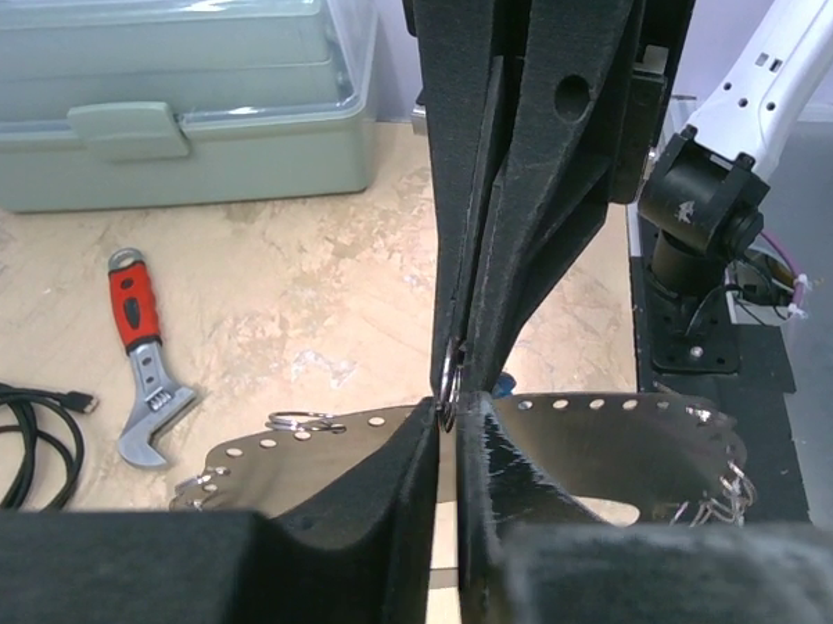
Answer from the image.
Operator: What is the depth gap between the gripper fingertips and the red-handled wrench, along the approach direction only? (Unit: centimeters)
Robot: 18 centimetres
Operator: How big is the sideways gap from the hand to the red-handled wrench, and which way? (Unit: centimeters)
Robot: Left: 25 centimetres
